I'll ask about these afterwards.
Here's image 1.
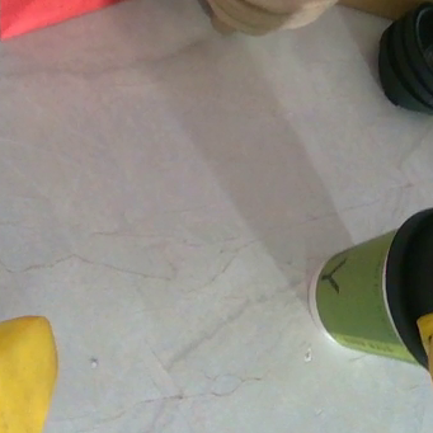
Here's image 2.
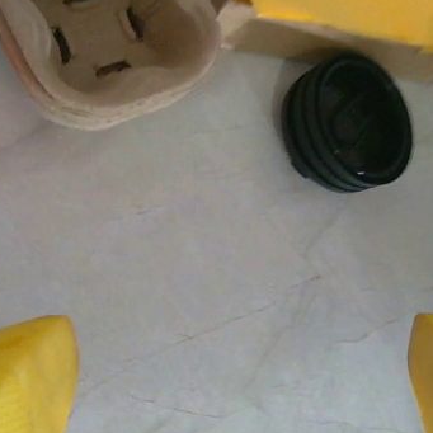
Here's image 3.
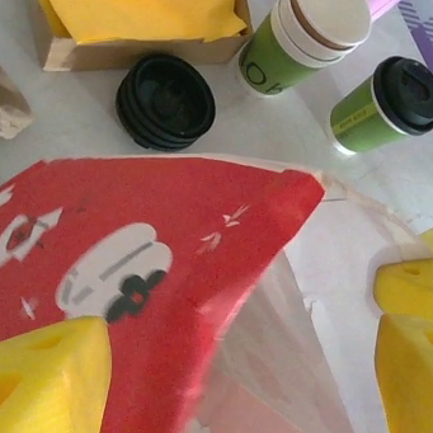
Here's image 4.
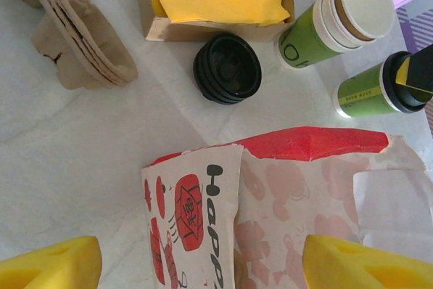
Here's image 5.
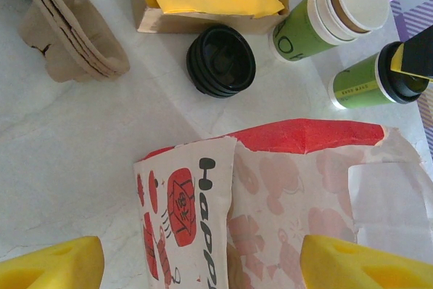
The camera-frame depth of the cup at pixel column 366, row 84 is 16.0 in.
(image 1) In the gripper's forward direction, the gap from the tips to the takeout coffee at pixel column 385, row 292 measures 4.8 in.
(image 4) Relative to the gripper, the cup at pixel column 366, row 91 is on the right.
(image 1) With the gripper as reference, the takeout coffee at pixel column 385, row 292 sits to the right.
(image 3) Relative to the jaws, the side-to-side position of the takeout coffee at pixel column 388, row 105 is 6.0 in to the right.
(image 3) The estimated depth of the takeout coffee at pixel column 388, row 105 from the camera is 19.9 in.
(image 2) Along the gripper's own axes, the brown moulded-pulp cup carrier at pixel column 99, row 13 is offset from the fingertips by 3.2 in to the left, 0.8 in up and 9.0 in forward.
